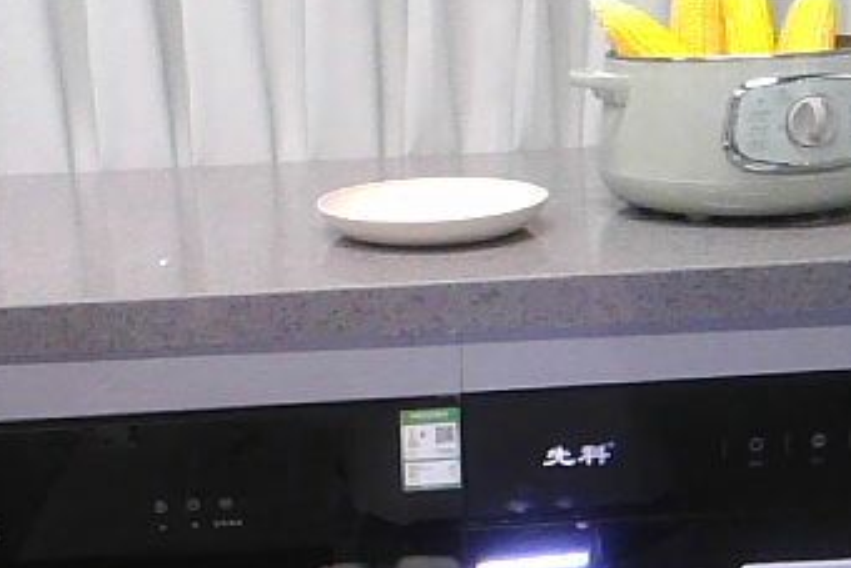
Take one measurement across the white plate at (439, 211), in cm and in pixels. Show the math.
Physical size ≈ 18.4 cm
Edge pixels: (321, 211), (536, 211)
Size in pixels = 536 − 321 = 215 px
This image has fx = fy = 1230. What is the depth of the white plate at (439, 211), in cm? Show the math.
Depth = focal length × physical size / size in pixels = 1230 × 18.4 / 215 = 105.3 cm
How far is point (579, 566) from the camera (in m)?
0.956
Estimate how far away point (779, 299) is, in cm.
89.1
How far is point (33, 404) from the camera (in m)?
0.899
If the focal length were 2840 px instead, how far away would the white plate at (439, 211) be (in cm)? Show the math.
Depth = focal length × physical size / size in pixels = 2840 × 18.4 / 215 = 243.1 cm
